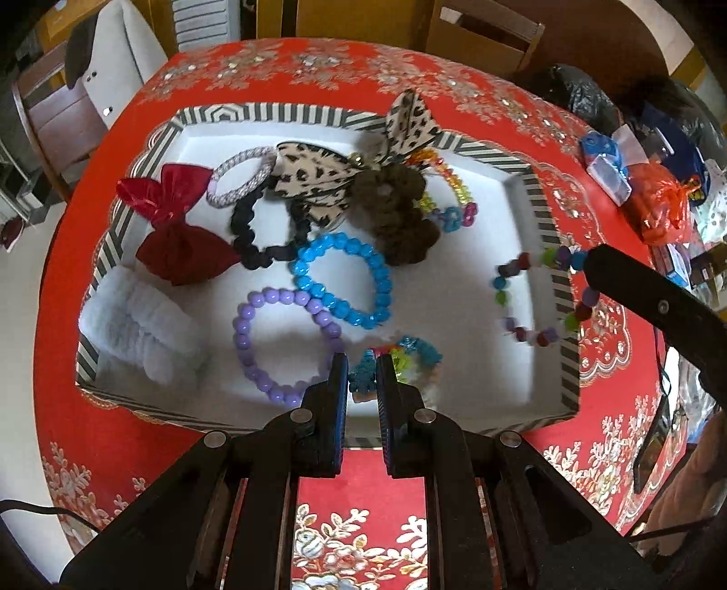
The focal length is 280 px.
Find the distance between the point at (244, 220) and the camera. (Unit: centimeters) 16.6
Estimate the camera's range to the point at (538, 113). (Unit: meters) 0.354
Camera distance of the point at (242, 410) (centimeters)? 14.0
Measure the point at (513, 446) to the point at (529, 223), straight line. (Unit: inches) 8.6
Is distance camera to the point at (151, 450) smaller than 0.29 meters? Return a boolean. true
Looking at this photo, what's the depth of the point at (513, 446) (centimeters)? 6.2
